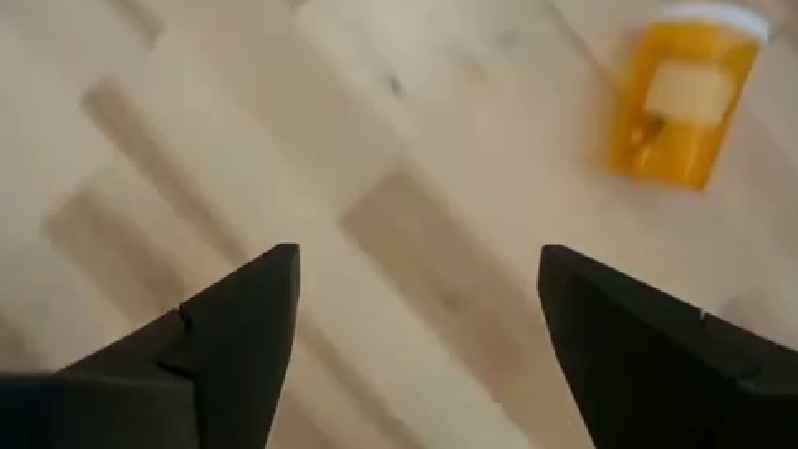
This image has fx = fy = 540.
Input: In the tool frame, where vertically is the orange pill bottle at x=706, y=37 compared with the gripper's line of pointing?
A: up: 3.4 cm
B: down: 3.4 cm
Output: A
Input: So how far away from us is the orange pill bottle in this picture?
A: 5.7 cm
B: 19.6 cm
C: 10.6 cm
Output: B
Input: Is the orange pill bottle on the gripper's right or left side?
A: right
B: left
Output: A
